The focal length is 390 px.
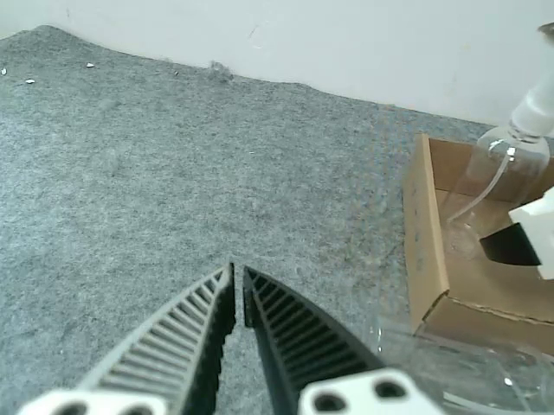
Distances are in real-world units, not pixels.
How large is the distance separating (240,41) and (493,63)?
1.088 ft

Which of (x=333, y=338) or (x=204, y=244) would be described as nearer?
(x=333, y=338)

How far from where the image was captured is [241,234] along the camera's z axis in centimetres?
36.5

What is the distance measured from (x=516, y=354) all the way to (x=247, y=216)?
0.802ft

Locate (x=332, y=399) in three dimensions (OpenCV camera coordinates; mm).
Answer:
(10, 34, 71)

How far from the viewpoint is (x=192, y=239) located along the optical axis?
14.01 inches

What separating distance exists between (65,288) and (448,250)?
1.100 feet

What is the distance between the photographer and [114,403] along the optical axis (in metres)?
0.070

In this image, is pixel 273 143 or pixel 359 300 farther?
pixel 273 143

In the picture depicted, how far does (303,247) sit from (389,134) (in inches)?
8.58

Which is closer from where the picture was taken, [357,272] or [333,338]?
[333,338]

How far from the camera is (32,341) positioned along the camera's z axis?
0.281 metres

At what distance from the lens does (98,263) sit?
1.086 feet

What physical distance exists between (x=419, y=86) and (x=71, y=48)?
1.627ft

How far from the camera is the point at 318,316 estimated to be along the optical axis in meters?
0.100

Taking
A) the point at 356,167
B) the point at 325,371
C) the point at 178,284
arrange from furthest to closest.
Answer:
the point at 356,167
the point at 178,284
the point at 325,371

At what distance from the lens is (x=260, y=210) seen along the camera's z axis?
1.275 feet

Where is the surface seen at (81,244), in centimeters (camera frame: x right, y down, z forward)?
(-17.0, 2.9, 34.3)

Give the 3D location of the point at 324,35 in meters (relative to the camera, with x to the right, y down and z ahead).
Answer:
(0.063, -0.233, 0.517)

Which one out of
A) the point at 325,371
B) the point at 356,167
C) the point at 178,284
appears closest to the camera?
the point at 325,371

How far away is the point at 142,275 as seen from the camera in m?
0.324

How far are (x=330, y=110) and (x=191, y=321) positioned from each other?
45.4 cm

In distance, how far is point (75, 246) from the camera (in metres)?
0.340
